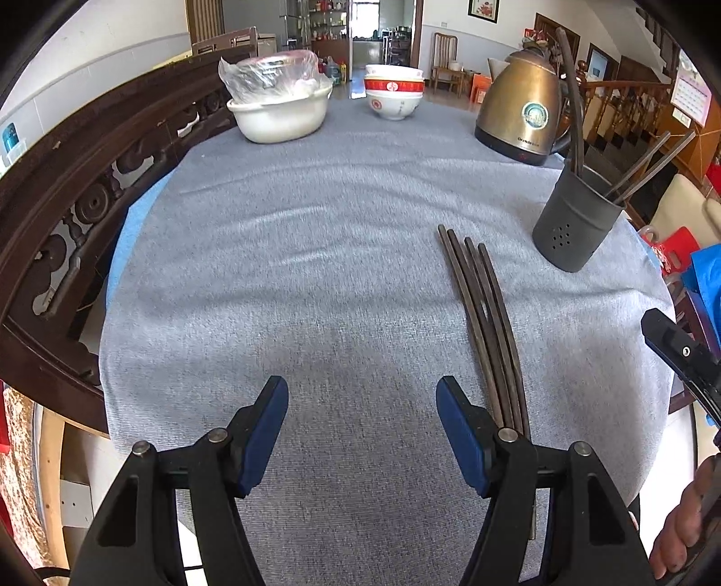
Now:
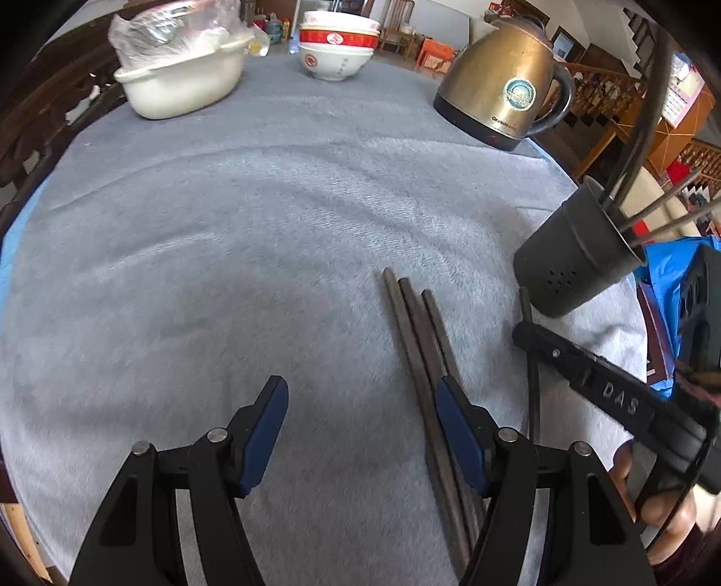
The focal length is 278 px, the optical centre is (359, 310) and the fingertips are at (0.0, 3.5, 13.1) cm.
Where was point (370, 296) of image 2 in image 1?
[427, 242]
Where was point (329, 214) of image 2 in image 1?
[399, 200]
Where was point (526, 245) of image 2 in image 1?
[539, 221]
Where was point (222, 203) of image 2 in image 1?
[329, 194]
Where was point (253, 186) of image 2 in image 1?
[348, 185]
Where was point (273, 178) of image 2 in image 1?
[361, 181]
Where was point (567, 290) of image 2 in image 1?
[568, 242]
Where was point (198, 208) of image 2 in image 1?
[311, 196]
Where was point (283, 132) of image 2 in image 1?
[364, 156]
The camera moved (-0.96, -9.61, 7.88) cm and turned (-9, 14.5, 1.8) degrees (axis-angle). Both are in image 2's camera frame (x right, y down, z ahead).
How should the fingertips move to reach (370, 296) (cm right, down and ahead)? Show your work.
Same point in image 1: (427, 242)
Lens distortion: small
Without the rotation = (427, 242) rotated by (9, -14.5, -1.8) degrees = (354, 195)
Parallax in y = 195 - 296 = -101 px
Pixels from centre = 195 - 310 = -115 px
Depth = (focal length * move down - pixels from centre * move ahead) / parallax = (278 * (-9.61) - (-115) * 7.88) / (-101) = (-2671.58 - (-906.2)) / (-101) = -1765.38 / (-101) = 17.5 cm
Right of the camera = (x - centre x) * depth / focal length = (370 - 359) * 17.5 / 278 = 0.7 cm
Down from the camera = (y - centre y) * depth / focal length = (296 - 310) * 17.5 / 278 = -0.9 cm
Offset = (right, down, depth) - fingertips = (0.7, -0.9, 17.5) - (0.0, 3.5, 13.1) = (0.7, -4.4, 4.4) cm
Between the fingers? no
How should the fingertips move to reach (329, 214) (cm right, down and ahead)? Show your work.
Same point in image 1: (399, 200)
Lens distortion: too large to triangulate
Depth ~ 18.8 cm
Right of the camera ~ -2.1 cm
Down from the camera ~ -6.8 cm
Offset = (right, down, depth) - fingertips = (-2.1, -6.8, 18.8) - (0.0, 3.5, 13.1) = (-2.1, -10.3, 5.7) cm
Between the fingers? no
